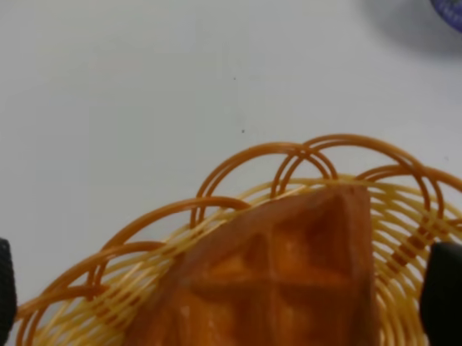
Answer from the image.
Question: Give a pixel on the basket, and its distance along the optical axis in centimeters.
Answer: (262, 153), 23.3cm

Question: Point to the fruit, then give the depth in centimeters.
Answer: Can't see any fruit.

